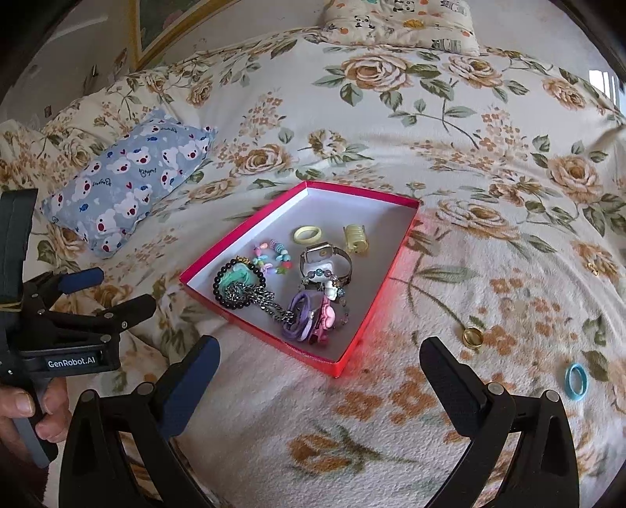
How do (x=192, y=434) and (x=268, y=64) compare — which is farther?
(x=268, y=64)

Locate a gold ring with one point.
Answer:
[472, 336]

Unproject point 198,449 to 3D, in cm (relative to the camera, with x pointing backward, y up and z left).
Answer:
(-12.8, -13.9, 9.1)

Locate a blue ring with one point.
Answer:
[576, 381]

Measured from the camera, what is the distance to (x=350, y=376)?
0.172 metres

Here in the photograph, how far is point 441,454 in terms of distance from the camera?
104 mm

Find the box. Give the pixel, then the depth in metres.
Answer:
(340, 367), 0.172 metres

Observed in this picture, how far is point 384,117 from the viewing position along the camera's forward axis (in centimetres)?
47.1

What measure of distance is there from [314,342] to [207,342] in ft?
0.401

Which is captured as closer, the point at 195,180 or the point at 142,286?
the point at 142,286

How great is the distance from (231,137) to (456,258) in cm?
66.4

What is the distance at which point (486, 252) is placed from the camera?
253mm

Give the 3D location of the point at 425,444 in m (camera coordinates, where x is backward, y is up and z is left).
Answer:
(-0.114, -0.115, -0.070)

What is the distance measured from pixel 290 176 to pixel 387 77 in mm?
350

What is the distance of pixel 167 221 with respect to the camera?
474 millimetres

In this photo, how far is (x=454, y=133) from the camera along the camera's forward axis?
1.383 feet

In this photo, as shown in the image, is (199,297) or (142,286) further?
(142,286)

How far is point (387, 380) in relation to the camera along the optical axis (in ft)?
0.529

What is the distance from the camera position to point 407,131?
18.35 inches

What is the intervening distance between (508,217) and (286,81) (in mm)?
600
